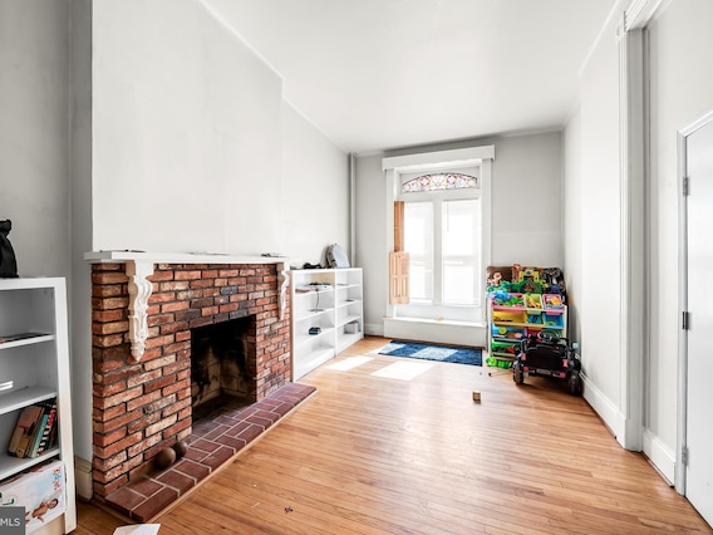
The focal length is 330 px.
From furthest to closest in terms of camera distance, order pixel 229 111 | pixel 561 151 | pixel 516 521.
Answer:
pixel 561 151
pixel 229 111
pixel 516 521

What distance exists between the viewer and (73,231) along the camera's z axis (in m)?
1.81

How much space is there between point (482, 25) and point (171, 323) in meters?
3.30

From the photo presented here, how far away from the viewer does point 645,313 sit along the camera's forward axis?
2.37 m

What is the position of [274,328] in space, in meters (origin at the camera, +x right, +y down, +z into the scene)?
(-0.82, 0.60, 3.18)

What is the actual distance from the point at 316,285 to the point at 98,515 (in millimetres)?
3061

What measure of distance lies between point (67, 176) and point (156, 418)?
1.54 m

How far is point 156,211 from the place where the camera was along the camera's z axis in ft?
6.73

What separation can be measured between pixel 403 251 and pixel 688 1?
161 inches

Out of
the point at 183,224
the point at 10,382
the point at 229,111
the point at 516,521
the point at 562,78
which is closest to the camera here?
the point at 10,382

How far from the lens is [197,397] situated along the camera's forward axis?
2807 mm

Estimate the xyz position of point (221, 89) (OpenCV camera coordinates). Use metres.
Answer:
(-1.09, -1.42, 2.58)

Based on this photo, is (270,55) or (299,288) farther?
(299,288)

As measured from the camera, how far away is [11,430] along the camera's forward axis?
157 centimetres

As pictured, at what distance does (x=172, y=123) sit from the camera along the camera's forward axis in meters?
2.15

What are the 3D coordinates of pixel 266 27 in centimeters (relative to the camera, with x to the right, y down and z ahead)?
(-74, -196, 264)

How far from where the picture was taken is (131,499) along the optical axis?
170 cm

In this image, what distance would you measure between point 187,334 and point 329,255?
9.67 feet

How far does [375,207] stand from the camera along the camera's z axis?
5.75 meters

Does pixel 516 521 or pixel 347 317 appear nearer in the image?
pixel 516 521

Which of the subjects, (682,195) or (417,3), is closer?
(682,195)

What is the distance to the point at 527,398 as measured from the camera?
3306 mm

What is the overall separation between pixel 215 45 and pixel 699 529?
4.21 meters
